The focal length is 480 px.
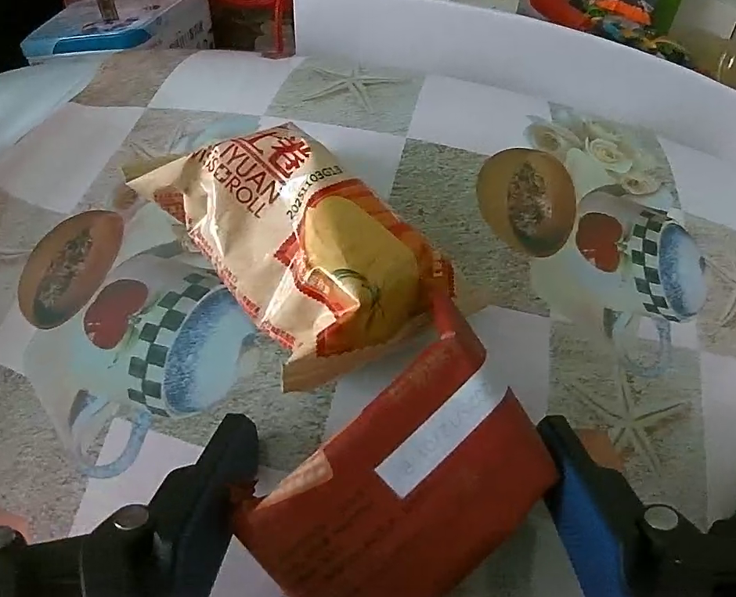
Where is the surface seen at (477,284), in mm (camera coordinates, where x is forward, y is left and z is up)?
(153, -35, 5)

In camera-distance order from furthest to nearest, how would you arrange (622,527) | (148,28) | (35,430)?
(148,28)
(35,430)
(622,527)

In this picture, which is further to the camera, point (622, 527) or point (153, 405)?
point (153, 405)

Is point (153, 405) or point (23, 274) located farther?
point (23, 274)

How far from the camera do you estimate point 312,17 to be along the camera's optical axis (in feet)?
0.782

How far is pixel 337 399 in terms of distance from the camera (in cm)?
13.0

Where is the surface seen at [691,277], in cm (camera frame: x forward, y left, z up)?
(15.7, -12.6, 0.8)

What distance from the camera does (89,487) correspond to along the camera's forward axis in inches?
4.32

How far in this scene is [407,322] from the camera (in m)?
0.113

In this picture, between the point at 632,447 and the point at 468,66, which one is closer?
the point at 632,447

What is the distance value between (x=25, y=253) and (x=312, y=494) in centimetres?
15.1

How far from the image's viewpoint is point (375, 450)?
0.294ft

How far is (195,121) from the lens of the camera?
0.189 m

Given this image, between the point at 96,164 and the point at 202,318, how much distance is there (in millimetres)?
100

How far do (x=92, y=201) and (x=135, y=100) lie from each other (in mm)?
64

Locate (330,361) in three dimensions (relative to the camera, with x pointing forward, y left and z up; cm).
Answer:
(10.4, 0.8, -1.4)

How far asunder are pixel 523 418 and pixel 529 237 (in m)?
0.086

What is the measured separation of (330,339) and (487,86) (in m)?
0.173

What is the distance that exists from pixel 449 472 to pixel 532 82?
8.57 inches

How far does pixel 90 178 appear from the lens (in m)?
0.176

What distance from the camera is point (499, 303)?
150mm

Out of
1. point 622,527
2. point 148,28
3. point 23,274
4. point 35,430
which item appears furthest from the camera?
point 148,28

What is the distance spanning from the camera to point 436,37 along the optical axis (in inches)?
8.95
